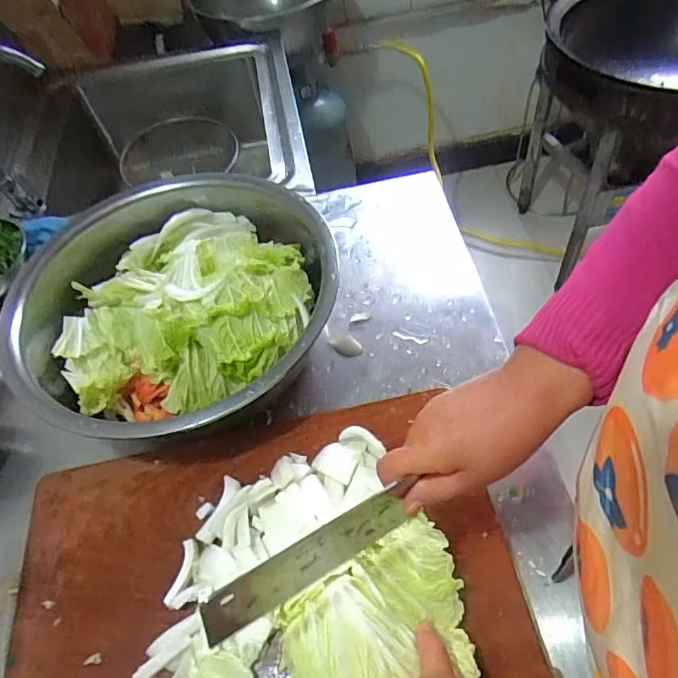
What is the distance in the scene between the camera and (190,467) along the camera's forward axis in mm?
567

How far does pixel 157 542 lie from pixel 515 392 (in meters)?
0.39

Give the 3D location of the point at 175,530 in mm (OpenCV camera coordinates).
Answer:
(-165, 195, 531)

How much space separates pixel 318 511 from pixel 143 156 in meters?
1.07

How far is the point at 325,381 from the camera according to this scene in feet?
2.10

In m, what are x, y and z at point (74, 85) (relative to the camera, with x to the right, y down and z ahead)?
(-0.522, -0.502, 1.078)

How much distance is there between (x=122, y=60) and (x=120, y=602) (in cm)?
98.8

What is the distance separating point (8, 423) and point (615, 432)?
0.75 meters

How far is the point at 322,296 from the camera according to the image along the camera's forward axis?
1.831 ft

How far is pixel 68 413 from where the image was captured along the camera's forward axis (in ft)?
1.70

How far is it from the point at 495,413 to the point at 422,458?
0.06 metres

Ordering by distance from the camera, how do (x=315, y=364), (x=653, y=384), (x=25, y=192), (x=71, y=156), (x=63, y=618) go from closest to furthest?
1. (x=653, y=384)
2. (x=63, y=618)
3. (x=315, y=364)
4. (x=25, y=192)
5. (x=71, y=156)

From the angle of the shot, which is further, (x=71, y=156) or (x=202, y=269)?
(x=71, y=156)

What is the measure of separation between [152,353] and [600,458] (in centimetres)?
45.5

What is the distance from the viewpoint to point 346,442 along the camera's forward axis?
21.45 inches

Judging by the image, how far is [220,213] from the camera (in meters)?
0.72

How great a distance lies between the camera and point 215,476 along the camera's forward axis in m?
0.56

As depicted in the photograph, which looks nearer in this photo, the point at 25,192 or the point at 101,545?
the point at 101,545

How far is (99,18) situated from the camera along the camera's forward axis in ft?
3.25

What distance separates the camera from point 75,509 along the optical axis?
0.56 metres

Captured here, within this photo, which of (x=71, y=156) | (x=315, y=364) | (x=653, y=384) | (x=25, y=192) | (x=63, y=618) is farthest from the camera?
(x=71, y=156)

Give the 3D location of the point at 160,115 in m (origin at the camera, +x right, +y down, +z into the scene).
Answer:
(-0.376, -0.473, 1.141)

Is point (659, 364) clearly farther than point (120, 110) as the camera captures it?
No
